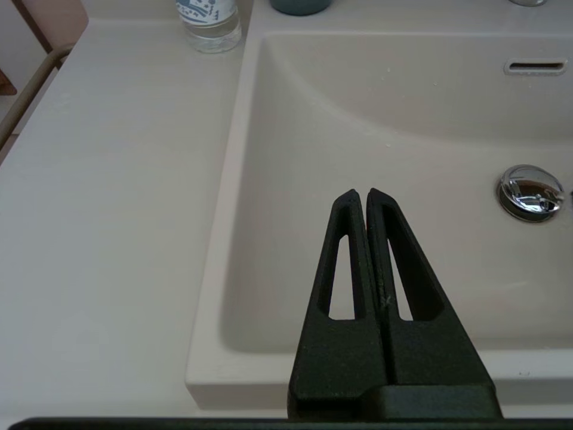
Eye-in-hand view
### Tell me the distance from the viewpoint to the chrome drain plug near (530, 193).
435 mm, roughly.

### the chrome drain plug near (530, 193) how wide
Somewhere near 71 mm.

